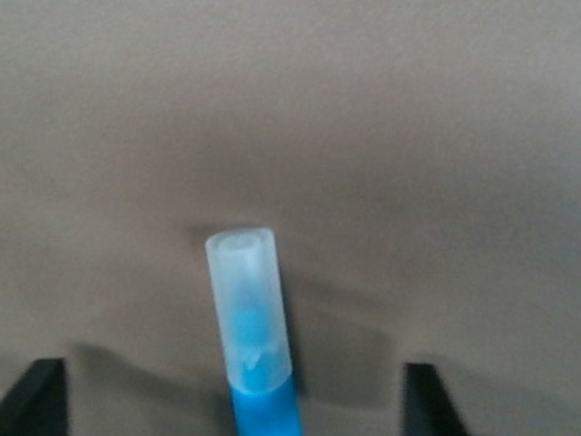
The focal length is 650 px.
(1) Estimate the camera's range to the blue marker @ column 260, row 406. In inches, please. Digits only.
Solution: 6.2
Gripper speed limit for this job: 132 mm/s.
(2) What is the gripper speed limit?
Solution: The gripper speed limit is 132 mm/s.
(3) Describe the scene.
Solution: A blue pen or marker with a clear, frosted cap lies on a plain brownish-grey surface, running off the bottom edge of the view. Dark tips show at the lower left and lower right, and soft shadows fall across the surface.
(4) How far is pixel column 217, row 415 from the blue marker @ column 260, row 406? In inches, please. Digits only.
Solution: 0.7
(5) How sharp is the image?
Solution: Soft and blurry.
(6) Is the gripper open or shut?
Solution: The gripper is open, with its two tips well apart.
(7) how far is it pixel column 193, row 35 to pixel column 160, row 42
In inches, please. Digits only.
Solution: 0.3
